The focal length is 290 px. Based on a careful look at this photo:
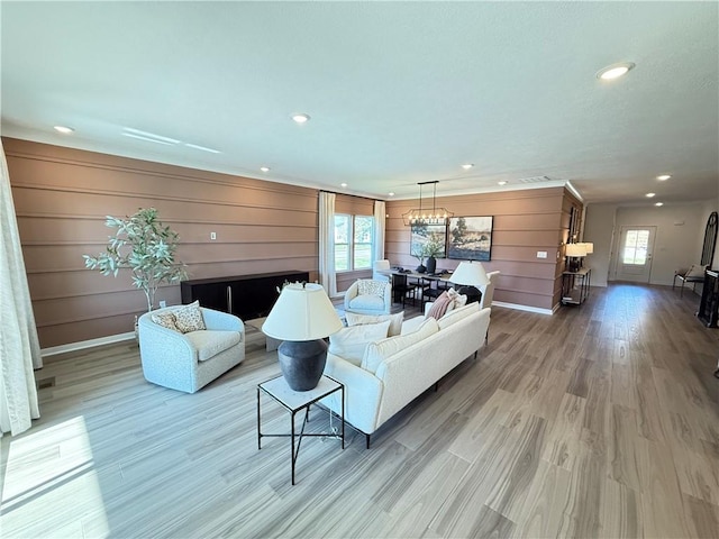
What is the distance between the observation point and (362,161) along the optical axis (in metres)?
4.33

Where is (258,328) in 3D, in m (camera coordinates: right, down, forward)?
(-1.30, 0.76, 3.69)

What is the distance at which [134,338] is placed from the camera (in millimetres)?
4164

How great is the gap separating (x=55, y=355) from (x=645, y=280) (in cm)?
1512

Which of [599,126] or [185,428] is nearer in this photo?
[185,428]

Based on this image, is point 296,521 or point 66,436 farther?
point 66,436

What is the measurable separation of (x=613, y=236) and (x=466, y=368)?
1070 centimetres

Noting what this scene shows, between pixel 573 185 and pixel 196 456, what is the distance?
752 cm

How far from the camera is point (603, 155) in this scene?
378 centimetres

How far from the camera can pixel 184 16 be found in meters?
1.47

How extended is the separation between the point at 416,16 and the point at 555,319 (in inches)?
230

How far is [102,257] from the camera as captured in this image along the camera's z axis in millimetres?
3402

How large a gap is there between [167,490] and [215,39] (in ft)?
8.96

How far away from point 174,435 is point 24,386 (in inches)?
50.0

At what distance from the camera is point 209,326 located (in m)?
3.46

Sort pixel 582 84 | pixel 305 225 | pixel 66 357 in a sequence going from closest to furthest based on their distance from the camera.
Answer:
pixel 582 84 < pixel 66 357 < pixel 305 225

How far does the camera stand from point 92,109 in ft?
8.71

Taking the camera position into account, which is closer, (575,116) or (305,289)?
(305,289)

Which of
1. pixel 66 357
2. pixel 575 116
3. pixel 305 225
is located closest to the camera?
pixel 575 116

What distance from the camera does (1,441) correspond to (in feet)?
7.10

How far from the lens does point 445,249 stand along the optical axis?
7.32 meters

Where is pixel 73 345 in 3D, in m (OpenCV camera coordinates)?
(-3.74, 0.99, 3.74)

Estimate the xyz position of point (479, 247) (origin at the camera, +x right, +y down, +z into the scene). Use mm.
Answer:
(2832, -519, 6770)
